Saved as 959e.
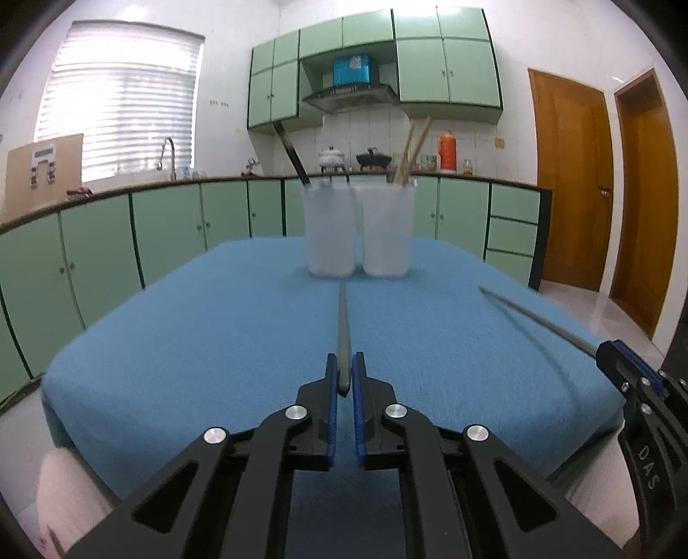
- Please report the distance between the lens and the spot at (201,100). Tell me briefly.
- The camera is 160.0 centimeters from the spot at (201,100).
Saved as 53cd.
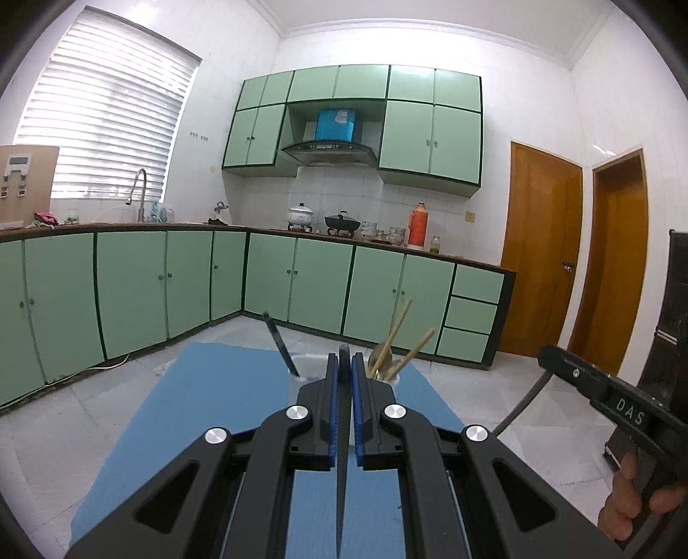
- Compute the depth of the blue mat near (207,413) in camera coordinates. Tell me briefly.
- 35.8 centimeters or so.
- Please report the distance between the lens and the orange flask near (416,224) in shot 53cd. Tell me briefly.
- It's roughly 178.3 centimeters from the lens.
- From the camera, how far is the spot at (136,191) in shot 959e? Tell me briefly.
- About 99.8 centimeters.
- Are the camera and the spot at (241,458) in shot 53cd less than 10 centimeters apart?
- yes
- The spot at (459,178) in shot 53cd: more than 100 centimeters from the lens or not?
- yes
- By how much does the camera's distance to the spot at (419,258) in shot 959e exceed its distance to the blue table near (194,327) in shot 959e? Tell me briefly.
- By about 23.7 centimeters.
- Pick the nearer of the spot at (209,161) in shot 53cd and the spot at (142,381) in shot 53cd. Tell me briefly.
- The spot at (142,381) in shot 53cd sits closer.
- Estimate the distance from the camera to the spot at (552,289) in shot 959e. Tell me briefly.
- Roughly 170.8 centimeters from the viewpoint.
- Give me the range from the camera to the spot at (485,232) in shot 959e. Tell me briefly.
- 159.2 centimeters, roughly.
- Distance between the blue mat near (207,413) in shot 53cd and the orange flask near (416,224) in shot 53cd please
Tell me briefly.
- Close to 174.5 centimeters.
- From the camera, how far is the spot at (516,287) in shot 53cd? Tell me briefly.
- 206.0 centimeters or so.
